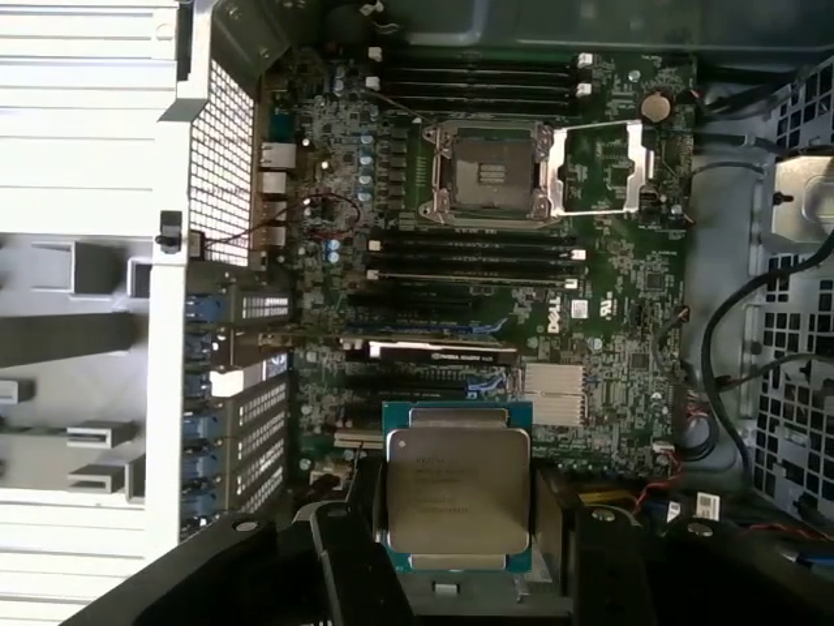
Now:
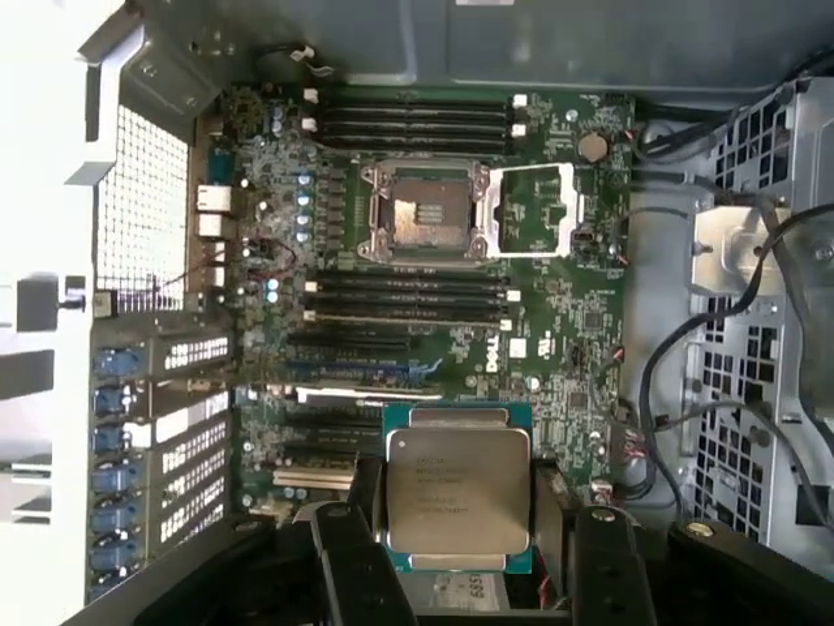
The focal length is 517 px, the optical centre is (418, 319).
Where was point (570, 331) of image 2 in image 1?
[631, 292]
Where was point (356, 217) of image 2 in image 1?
[418, 177]
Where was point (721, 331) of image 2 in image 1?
[785, 290]
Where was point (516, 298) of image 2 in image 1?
[581, 256]
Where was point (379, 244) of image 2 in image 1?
[442, 204]
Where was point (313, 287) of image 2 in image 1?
[376, 246]
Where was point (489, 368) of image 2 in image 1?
[551, 329]
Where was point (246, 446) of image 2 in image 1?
[304, 410]
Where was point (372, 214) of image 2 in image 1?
[434, 174]
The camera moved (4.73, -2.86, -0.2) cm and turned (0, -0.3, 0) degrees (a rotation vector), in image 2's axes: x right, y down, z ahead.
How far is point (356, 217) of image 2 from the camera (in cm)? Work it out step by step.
Same point in image 1: (418, 177)
Lens distortion: small
With the camera's turn undone = (418, 177) rotated by (0, 0.3, 0) degrees = (421, 177)
Parallax in x = 421 - 356 = 65 px
Pixels from centre = 421 - 418 = 3 px
Depth = (focal length * move right - pixels from centre * move ahead) / parallax = (517 * 4.73 - 3 * (-0.2)) / 65 = (2445.41 - (-0.6)) / 65 = 2446.01 / 65 = 37.6 cm
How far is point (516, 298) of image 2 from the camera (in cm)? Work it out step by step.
Same point in image 1: (581, 256)
Lens distortion: small
With the camera's turn undone = (581, 256) rotated by (0, 0.3, 0) degrees = (584, 256)
Parallax in x = 584 - 516 = 68 px
Pixels from centre = 584 - 418 = 166 px
Depth = (focal length * move right - pixels from centre * move ahead) / parallax = (517 * 4.73 - 166 * (-0.2)) / 68 = (2445.41 - (-33.2)) / 68 = 2478.61 / 68 = 36.5 cm
